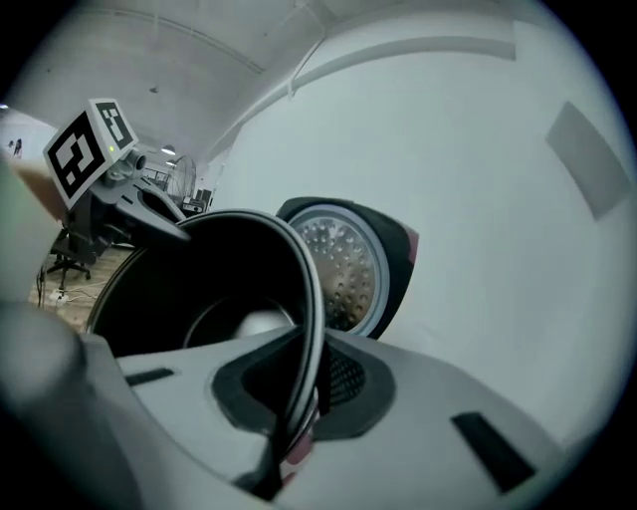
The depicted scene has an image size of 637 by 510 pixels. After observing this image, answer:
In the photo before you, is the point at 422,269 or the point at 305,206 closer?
the point at 305,206

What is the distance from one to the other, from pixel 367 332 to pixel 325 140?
636 mm

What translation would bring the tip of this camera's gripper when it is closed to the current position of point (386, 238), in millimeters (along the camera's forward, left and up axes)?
(53, -91, 71)

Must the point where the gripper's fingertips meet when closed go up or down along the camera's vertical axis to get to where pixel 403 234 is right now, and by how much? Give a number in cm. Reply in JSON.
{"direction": "up", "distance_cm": 7.4}

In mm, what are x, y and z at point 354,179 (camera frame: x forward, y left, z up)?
(416, -127, 223)

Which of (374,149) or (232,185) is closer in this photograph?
(374,149)

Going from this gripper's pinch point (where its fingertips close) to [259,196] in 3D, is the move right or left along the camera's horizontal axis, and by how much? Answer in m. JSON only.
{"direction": "left", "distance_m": 0.282}

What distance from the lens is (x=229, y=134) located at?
167.4 centimetres

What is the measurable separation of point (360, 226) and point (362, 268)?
2.15 inches

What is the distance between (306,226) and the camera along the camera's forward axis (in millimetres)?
255

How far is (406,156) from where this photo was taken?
32.1 cm

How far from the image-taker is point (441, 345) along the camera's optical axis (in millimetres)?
232

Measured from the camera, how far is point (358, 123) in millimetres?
419

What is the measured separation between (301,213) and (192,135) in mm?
4064

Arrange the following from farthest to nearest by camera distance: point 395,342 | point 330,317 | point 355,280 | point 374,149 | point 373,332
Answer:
point 374,149
point 395,342
point 330,317
point 355,280
point 373,332

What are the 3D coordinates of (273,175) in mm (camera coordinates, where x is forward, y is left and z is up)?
(702, 200, 399)

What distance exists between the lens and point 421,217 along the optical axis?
0.971 ft

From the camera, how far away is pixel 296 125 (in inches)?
25.69

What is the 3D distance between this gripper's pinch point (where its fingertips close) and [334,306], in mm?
125

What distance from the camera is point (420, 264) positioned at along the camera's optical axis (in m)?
0.290

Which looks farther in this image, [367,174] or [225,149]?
[225,149]

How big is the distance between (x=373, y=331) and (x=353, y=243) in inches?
4.61

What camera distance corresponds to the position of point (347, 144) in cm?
44.0

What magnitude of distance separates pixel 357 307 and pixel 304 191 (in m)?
0.476

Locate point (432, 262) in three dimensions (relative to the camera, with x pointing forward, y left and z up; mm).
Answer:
(274, -259, -18)

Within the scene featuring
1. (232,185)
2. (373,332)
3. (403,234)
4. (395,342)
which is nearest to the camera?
(403,234)

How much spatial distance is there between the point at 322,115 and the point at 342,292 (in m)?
0.757
